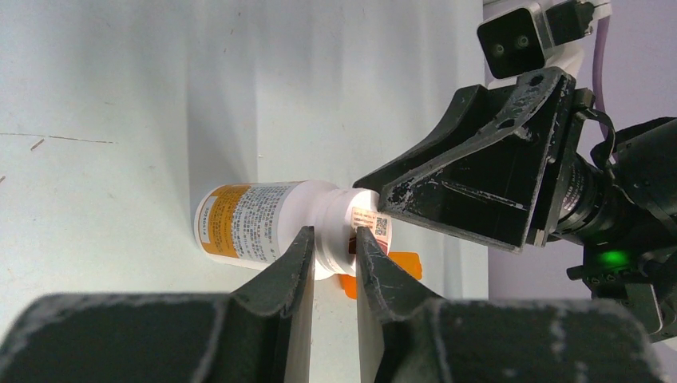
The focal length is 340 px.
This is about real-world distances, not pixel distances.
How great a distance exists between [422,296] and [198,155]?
168mm

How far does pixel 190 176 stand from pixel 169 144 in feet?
0.069

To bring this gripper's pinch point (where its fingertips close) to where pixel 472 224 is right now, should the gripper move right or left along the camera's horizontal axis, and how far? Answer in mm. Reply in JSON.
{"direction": "right", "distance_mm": 69}

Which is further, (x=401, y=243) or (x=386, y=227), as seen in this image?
(x=401, y=243)

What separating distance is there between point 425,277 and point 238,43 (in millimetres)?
372

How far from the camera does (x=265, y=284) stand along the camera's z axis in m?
0.085

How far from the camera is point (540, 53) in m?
0.214

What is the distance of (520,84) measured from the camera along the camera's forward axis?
197 mm

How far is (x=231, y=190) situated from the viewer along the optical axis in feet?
0.636

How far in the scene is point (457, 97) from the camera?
9.31 inches

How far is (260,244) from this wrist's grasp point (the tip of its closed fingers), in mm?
39

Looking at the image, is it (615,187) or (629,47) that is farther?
(629,47)

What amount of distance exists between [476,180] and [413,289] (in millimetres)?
111

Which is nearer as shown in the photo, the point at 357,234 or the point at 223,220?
the point at 357,234

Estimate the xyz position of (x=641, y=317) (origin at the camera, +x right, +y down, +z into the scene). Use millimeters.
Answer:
(200, 84, 226)

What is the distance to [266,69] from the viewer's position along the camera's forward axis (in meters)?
0.244

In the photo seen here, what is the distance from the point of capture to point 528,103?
0.181 m

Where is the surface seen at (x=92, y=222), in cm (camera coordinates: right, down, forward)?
(-11.6, 1.4, 15.8)

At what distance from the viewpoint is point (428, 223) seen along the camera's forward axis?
0.547 ft

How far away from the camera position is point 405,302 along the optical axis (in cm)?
7.3

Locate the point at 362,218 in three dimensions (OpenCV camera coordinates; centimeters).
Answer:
(0.9, 1.1, 14.8)

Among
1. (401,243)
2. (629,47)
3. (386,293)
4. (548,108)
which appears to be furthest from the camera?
(629,47)

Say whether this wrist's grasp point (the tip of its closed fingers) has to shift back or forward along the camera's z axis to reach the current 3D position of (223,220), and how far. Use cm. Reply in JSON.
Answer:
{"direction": "forward", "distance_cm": 3.1}

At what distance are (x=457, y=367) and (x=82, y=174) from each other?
0.181 meters

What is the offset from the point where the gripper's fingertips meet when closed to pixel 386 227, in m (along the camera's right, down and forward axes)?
(0.023, -0.003, 0.009)

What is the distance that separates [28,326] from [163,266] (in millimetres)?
168

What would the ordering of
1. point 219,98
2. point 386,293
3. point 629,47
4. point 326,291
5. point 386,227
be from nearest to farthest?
point 386,293
point 386,227
point 219,98
point 326,291
point 629,47
